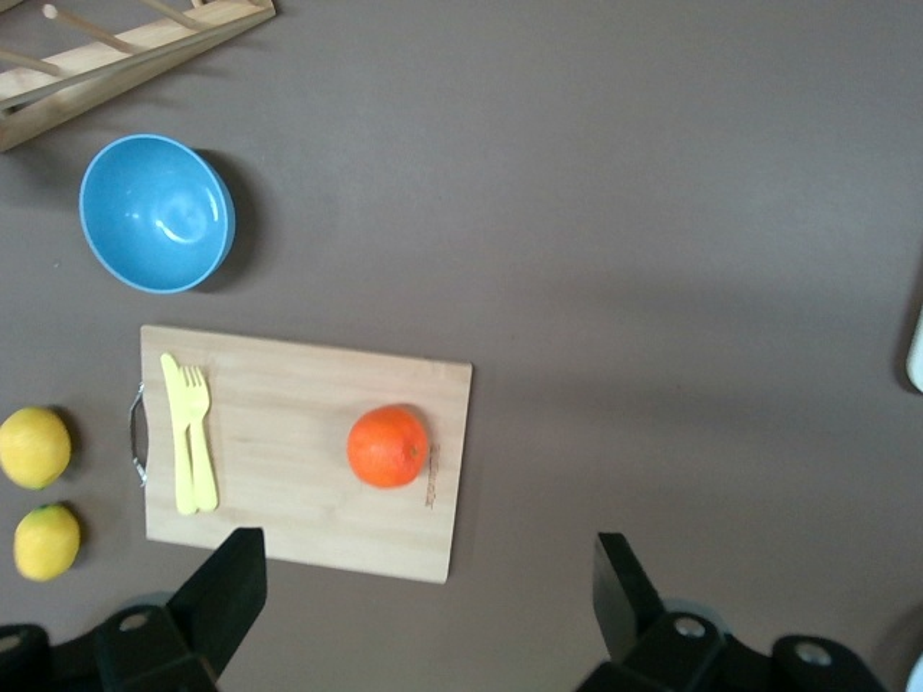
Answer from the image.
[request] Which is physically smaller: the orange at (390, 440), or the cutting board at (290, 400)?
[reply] The orange.
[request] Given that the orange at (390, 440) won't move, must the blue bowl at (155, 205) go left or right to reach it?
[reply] Right.
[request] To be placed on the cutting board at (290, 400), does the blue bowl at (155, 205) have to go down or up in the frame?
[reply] Down.
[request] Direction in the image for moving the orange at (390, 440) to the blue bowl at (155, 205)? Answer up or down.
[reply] Up.
